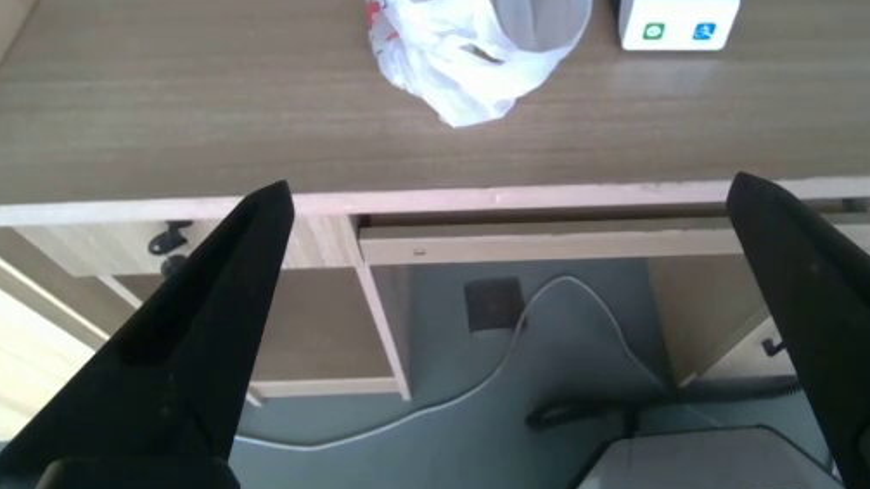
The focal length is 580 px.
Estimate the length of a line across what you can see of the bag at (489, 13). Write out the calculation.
Physical size ≈ 18.9 cm
Opposite edges: (369, 13), (588, 13)
Size in pixels = 588 - 369 = 219 px
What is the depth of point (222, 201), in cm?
43.5
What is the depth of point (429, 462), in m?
0.99
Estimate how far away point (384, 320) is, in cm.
72.5
